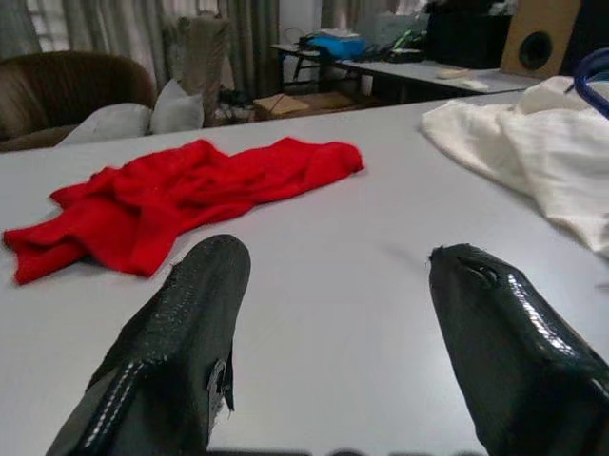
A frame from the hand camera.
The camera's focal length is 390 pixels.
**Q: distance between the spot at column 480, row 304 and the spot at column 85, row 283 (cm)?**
Around 33.8 centimetres, point to point.

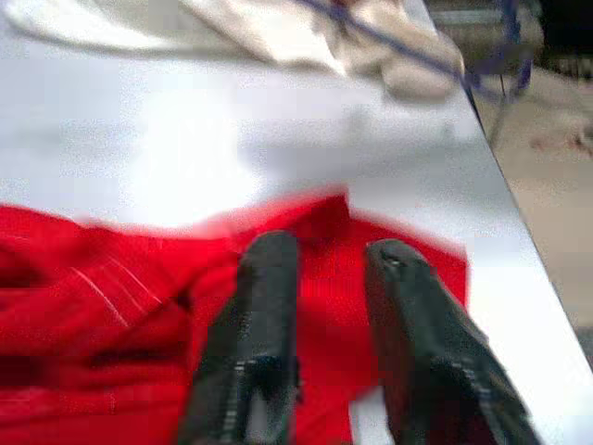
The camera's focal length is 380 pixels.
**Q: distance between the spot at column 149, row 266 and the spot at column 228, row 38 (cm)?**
Around 30.3 centimetres, point to point.

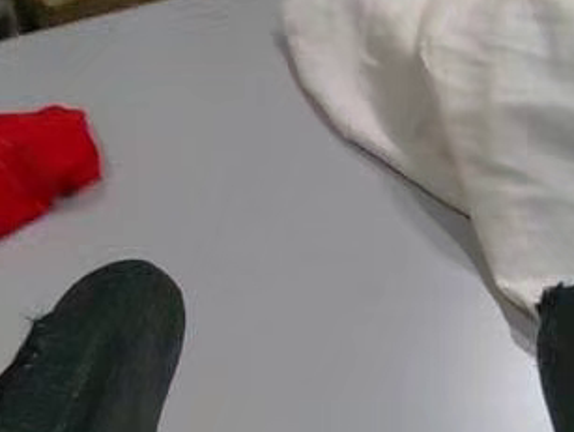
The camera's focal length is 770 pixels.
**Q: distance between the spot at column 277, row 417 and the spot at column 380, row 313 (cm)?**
Around 7.6 centimetres, point to point.

